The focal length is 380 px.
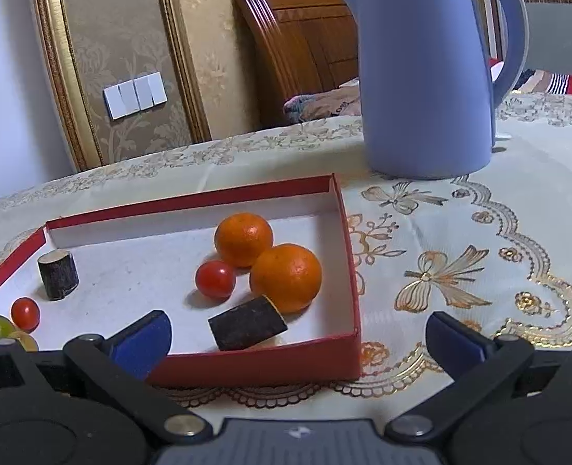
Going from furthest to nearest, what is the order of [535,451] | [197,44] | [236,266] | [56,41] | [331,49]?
[331,49] > [197,44] > [56,41] > [236,266] > [535,451]

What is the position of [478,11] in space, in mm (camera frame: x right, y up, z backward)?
(196, 225, -314)

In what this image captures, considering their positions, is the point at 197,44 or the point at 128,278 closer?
the point at 128,278

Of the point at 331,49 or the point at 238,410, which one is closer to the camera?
the point at 238,410

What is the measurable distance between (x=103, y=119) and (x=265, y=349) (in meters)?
0.951

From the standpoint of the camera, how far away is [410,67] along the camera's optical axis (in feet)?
1.085

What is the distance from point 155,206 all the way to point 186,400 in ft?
0.695

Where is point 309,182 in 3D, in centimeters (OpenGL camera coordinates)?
(2.0, 4.3, -32.8)

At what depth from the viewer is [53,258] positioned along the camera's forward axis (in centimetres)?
29.1

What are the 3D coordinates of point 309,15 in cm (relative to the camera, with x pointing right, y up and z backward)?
(8.0, 78.0, -123.8)

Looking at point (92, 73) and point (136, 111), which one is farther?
point (136, 111)

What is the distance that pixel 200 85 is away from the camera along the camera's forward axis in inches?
44.17

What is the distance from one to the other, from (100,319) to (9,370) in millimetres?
207

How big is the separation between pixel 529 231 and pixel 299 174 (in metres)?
0.258

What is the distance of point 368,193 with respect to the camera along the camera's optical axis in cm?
35.9

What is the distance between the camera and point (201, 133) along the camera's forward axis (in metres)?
1.118

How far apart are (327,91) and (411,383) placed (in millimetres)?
1250

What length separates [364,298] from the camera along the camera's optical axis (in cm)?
23.6

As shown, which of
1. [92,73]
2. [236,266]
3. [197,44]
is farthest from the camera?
[197,44]

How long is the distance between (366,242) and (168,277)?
155 millimetres

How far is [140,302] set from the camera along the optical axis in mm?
271

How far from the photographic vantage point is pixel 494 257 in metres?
0.236

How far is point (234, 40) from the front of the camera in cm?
115.8
